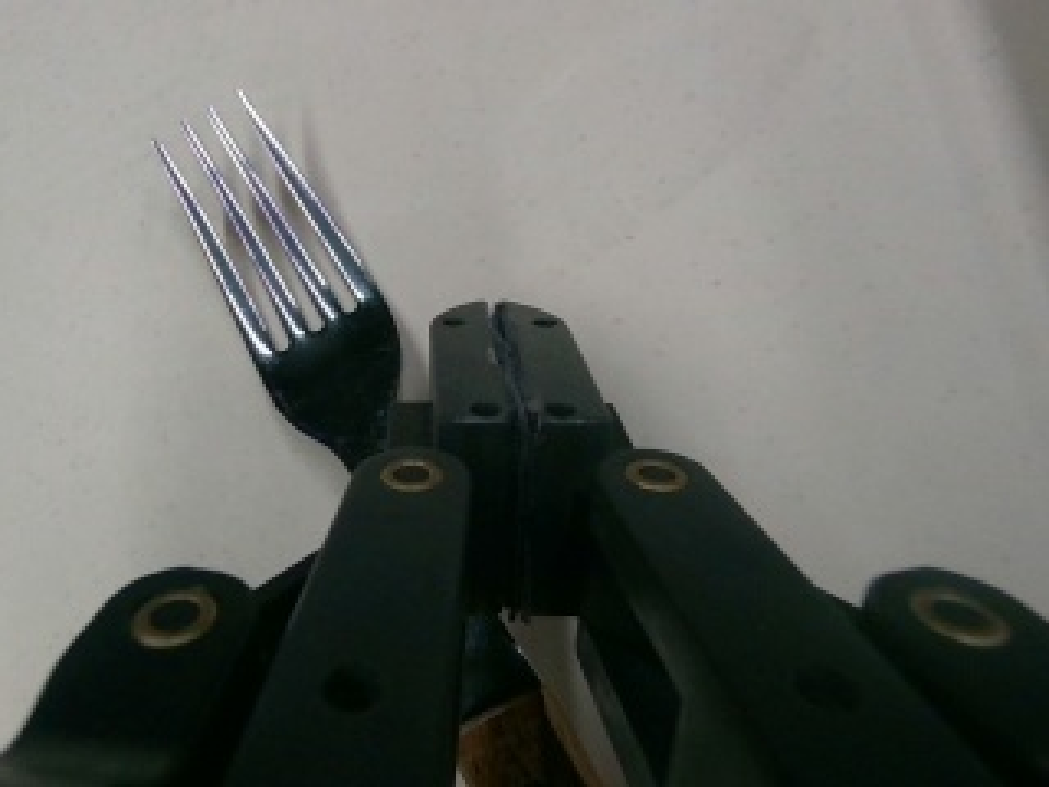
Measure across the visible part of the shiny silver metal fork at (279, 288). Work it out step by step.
Physical size ~ 2.3 cm
Endpoints: (235, 310), (352, 252)
Apparent size = sqrt((352 - 235)**2 + (310 - 252)**2) = 131 px
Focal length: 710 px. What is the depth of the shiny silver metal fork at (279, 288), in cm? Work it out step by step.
Depth = focal length * physical size / apparent size = 710 * 2.3 / 131 = 12.5 cm
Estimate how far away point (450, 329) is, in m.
0.098
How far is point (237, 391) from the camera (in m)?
0.120
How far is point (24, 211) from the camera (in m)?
0.139
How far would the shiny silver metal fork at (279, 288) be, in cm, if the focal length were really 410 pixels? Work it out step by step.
Depth = focal length * physical size / apparent size = 410 * 2.3 / 131 = 7.2 cm
